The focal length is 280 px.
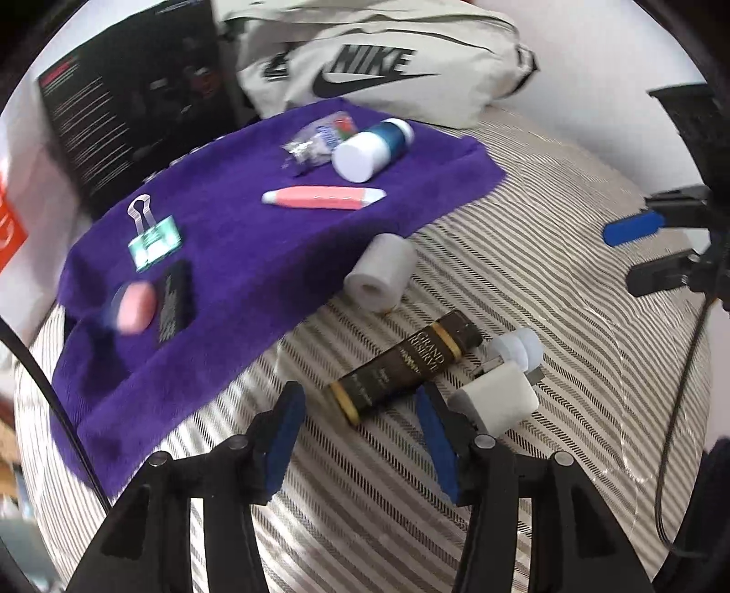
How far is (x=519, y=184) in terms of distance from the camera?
213 millimetres

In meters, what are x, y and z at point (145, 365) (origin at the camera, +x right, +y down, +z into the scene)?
(-0.093, 0.021, 0.093)

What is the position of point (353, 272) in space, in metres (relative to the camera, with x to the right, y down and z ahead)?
(-0.003, -0.021, 0.129)

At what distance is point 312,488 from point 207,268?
0.478 feet

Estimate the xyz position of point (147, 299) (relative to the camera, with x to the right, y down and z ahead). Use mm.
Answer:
(-135, -11, 139)

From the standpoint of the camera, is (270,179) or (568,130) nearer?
(270,179)

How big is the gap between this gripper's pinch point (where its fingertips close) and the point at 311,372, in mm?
25

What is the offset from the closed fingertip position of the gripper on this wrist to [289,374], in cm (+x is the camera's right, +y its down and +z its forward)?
(-3.4, -0.7, 0.1)

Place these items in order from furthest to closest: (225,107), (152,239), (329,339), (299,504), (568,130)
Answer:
(568,130) → (225,107) → (152,239) → (329,339) → (299,504)

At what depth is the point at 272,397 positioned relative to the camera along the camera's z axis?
0.126m

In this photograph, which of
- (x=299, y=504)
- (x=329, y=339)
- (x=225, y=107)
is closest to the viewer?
(x=299, y=504)

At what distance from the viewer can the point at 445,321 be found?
0.132 metres

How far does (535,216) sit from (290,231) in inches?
7.72

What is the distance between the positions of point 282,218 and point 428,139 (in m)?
0.145

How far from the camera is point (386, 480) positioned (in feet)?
0.344

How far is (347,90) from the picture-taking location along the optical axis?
0.798ft

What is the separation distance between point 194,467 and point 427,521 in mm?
93

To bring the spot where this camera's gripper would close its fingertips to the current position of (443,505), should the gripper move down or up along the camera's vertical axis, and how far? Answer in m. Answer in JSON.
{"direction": "down", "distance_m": 0.046}

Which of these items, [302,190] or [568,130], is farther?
[568,130]

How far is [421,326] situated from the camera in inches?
5.60

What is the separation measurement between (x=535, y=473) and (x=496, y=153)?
1.028 ft

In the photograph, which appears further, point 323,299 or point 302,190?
point 302,190

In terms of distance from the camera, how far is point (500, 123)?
314 millimetres

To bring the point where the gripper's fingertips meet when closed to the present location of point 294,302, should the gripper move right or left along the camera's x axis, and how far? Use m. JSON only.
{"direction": "left", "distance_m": 0.032}

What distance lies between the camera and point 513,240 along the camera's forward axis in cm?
17.5

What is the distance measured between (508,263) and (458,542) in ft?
0.534

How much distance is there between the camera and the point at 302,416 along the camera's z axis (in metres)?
0.113
